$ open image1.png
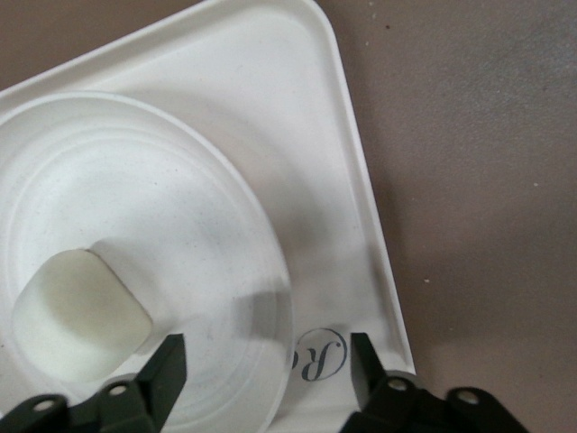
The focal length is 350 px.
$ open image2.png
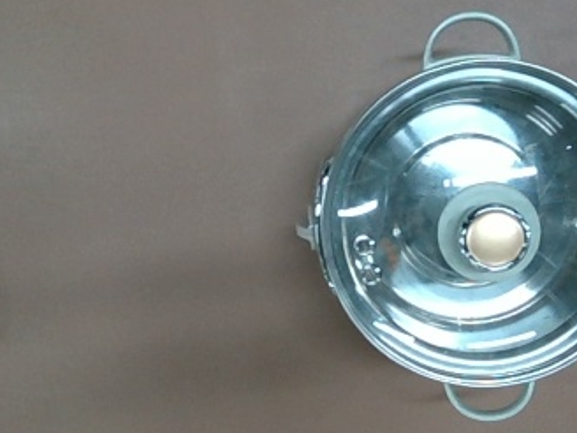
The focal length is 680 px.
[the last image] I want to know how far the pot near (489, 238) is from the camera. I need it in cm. 43.8 cm
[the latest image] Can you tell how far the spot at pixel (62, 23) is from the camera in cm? 64.9 cm
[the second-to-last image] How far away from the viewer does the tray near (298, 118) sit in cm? 15.7 cm
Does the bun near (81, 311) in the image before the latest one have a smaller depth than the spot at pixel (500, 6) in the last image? yes
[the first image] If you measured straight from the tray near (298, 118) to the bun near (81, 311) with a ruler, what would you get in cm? 13.2 cm
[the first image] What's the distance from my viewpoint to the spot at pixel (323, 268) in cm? 16.6 cm
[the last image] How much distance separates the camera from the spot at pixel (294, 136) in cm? 63.1 cm
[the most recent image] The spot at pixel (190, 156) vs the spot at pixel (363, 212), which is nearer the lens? the spot at pixel (363, 212)
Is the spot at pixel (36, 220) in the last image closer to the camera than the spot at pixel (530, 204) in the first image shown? no
